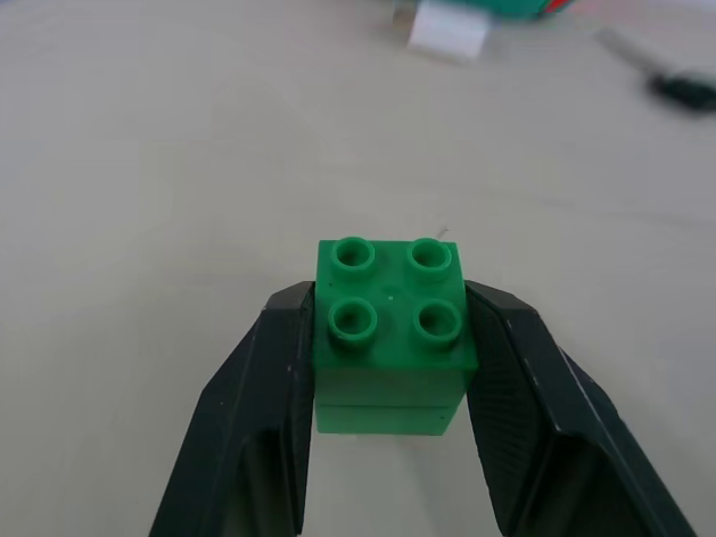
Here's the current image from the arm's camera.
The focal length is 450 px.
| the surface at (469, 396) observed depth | 8.6 cm |
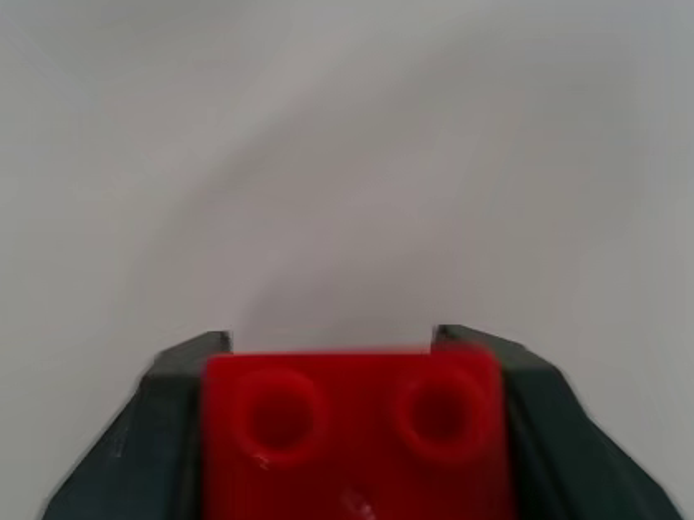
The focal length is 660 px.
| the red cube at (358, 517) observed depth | 6.2 cm |
